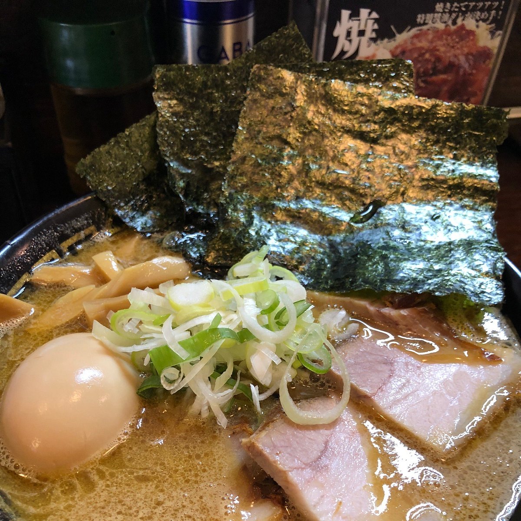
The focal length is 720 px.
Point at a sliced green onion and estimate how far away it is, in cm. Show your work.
Position in the image: (311, 414)
Opposite edges: (288, 416), (347, 373)
Span in the image = √((347 − 288)² + (416 − 373)²) = 73 px
Actual span ≈ 2.6 cm
Depth = focal length × actual span / span in the image = 720 × 2.6 / 73 = 25.6 cm
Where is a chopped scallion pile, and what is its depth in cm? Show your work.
Position in the image: (227, 338)
Opposite edges: (94, 328), (334, 349)
Span in the image = √((334 − 94)² + (349 − 328)²) = 241 px
Actual span ≈ 9.0 cm
Depth = focal length × actual span / span in the image = 720 × 9.0 / 241 = 26.9 cm
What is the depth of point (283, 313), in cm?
27.3
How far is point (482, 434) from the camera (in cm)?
26.8
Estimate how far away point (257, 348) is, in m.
0.266
